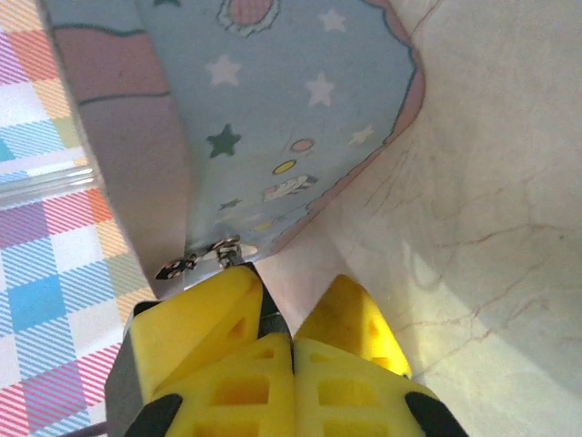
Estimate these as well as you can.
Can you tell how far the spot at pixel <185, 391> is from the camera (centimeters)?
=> Maybe 6.5 cm.
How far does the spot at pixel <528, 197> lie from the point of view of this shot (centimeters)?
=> The depth is 7.0 cm.
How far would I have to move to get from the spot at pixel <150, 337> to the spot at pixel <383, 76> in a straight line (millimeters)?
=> That's roughly 82 mm.
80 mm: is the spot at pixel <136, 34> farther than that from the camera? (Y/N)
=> N
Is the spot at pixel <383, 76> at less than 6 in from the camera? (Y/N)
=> Y
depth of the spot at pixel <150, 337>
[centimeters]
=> Around 8.8 cm.
